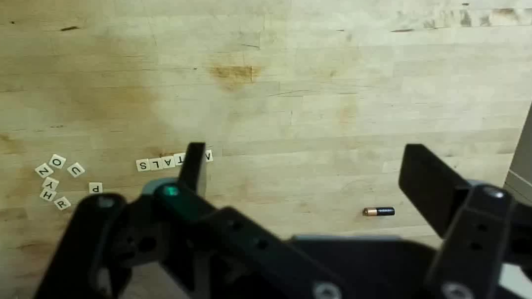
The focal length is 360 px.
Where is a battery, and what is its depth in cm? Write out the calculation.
Pixel: (378, 211)
Endpoints: (362, 211), (394, 211)
Size in pixels = 394 - 362 = 32 px
Actual size ≈ 5.4 cm
Distance from the camera = focal length * actual size / size in pixels = 360 * 5.4 / 32 = 60.8 cm
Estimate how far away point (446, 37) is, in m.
0.508
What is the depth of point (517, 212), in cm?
11.4
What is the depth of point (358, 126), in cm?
55.4
